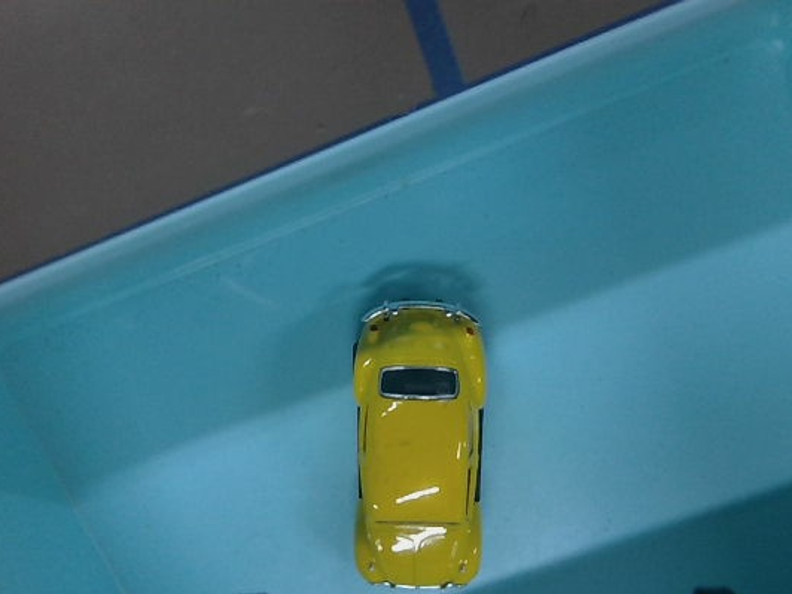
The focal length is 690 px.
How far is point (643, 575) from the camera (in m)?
0.27
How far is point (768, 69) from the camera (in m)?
0.22
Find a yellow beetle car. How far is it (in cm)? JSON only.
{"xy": [417, 350], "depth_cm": 22.1}
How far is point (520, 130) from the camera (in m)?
0.23
